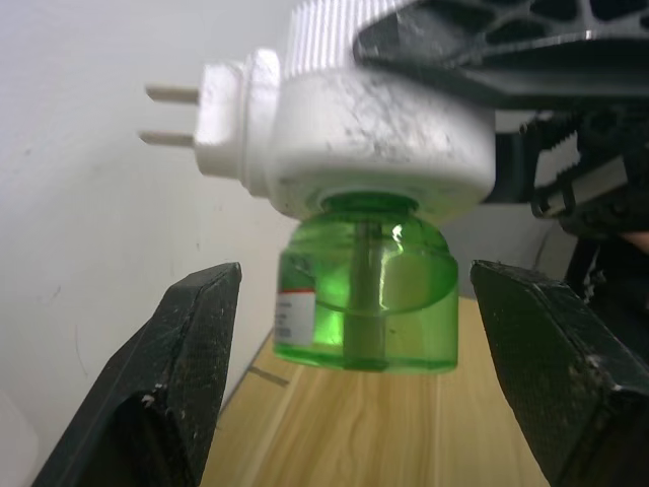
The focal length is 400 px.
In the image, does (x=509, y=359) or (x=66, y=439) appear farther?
(x=509, y=359)

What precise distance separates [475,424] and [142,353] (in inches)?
16.07

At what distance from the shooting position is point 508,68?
0.069 meters

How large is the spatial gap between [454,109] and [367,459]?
35.5cm

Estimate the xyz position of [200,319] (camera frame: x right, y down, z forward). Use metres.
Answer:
(-0.023, 0.014, 0.073)

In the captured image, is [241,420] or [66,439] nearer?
[66,439]

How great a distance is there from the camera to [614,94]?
0.229 feet

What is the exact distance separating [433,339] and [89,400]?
68 mm

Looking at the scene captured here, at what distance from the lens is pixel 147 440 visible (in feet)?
0.193

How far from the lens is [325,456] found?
13.98 inches

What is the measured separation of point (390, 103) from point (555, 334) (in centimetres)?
5.0

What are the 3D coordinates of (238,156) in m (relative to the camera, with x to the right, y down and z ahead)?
(-0.019, -0.019, 0.090)

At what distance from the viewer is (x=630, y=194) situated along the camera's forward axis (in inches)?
4.27

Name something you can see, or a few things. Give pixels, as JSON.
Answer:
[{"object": "green liquid bottle", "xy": [367, 295]}]

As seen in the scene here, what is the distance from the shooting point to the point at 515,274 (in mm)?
86

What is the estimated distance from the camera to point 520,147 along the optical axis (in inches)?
5.07

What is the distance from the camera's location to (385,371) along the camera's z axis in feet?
0.293

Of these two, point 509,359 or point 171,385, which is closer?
point 171,385
